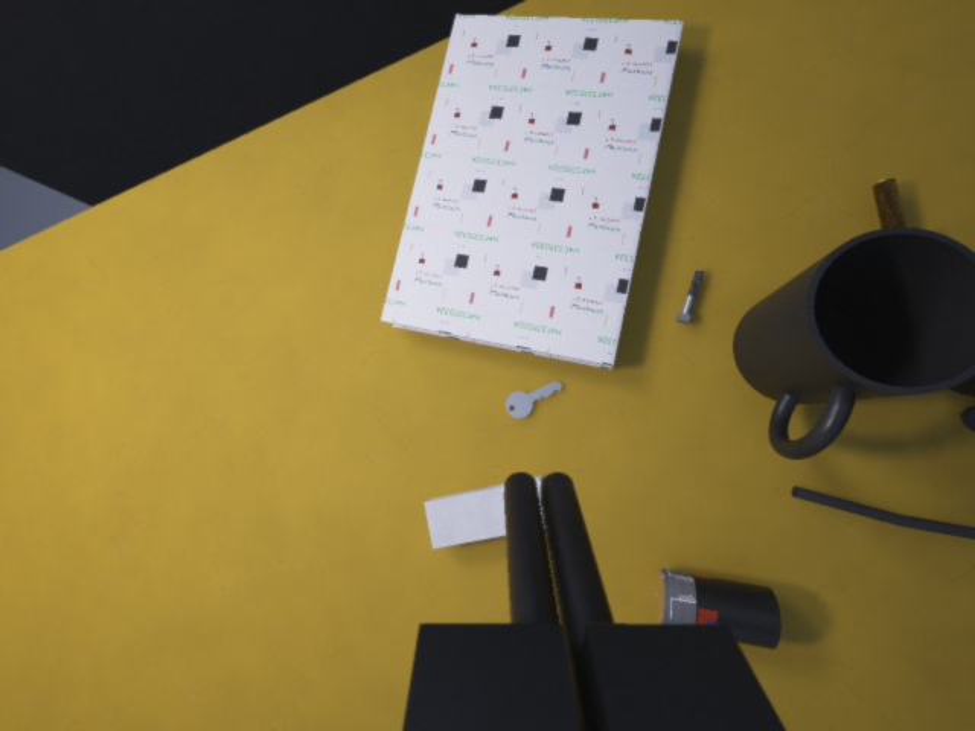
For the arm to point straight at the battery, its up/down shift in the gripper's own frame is 164 mm down.
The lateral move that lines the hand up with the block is 23 mm left.
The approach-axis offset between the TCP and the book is 272 mm.
